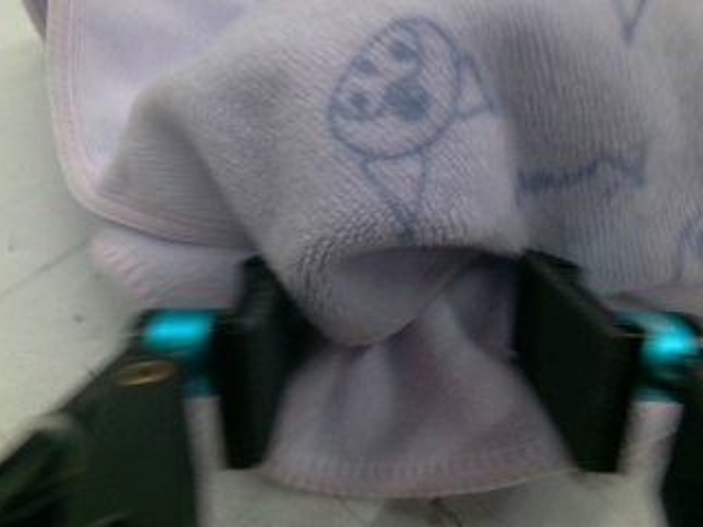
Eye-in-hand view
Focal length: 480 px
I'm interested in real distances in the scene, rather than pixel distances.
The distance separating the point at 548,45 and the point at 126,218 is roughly 8.6 centimeters.
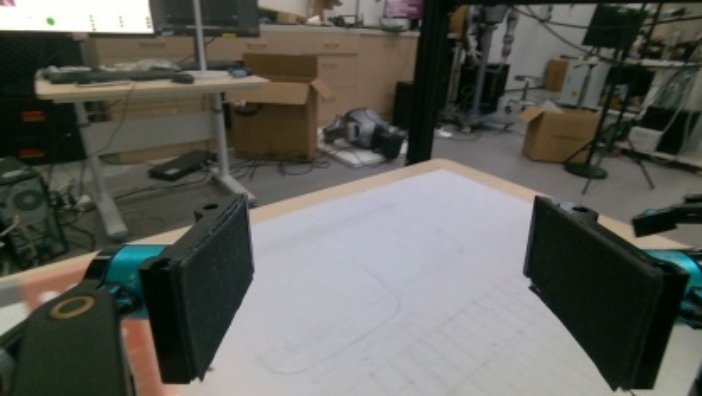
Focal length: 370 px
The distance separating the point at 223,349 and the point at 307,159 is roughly 221.5 centimeters.
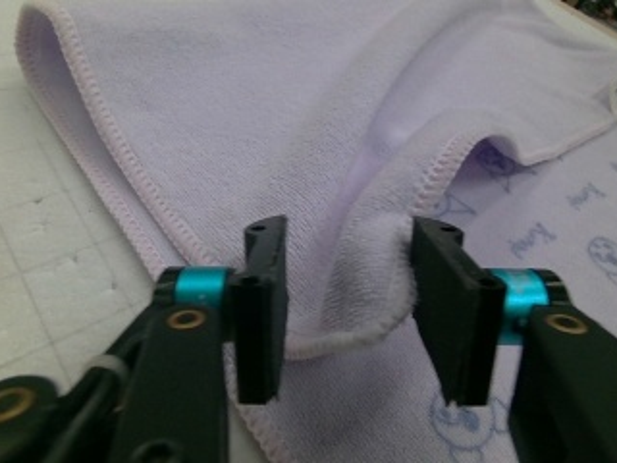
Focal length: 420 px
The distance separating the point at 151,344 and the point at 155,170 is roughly 8.2 centimeters.
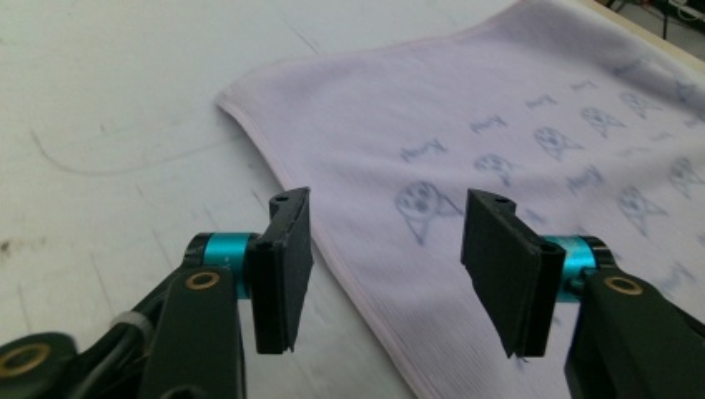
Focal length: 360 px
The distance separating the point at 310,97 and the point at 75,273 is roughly 12.9 centimeters.
